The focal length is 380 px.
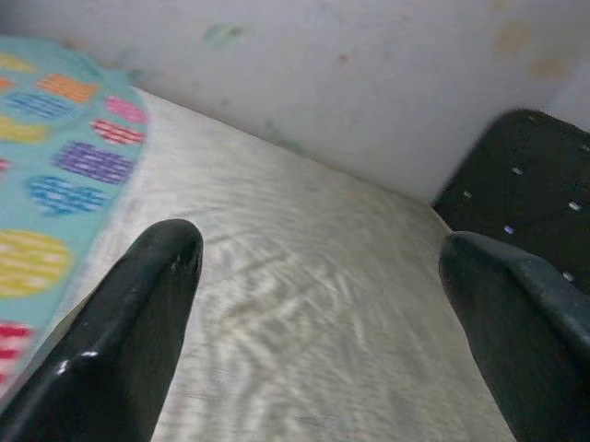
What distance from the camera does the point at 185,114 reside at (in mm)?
1247

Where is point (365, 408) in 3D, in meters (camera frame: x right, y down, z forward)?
(0.101, 0.284, 0.567)

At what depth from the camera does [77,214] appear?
63.3 cm

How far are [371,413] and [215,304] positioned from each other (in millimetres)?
292

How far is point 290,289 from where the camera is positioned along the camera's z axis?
727mm

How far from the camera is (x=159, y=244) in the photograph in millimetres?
80

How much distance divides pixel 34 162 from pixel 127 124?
12.73 inches

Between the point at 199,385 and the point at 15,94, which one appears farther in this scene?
the point at 15,94

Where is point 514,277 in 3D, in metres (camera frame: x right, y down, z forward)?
(0.042, 0.011, 0.073)

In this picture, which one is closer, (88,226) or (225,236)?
(88,226)

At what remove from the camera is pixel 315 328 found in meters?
0.666

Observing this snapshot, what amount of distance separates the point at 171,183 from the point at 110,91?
1.464ft

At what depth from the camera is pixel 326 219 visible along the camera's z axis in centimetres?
106.7

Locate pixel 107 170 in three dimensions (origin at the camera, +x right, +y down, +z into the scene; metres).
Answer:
(-0.397, -0.105, 0.777)

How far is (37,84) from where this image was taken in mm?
925

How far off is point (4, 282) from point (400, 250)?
95.2 centimetres

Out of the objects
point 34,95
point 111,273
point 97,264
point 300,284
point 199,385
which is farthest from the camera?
point 34,95

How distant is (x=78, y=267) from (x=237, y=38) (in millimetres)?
987

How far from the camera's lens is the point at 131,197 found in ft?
2.424

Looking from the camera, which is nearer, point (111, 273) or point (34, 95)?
point (111, 273)

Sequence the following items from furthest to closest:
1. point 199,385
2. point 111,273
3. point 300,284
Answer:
point 300,284 > point 199,385 > point 111,273

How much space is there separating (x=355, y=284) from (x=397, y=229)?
0.481 metres

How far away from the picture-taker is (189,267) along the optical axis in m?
0.088
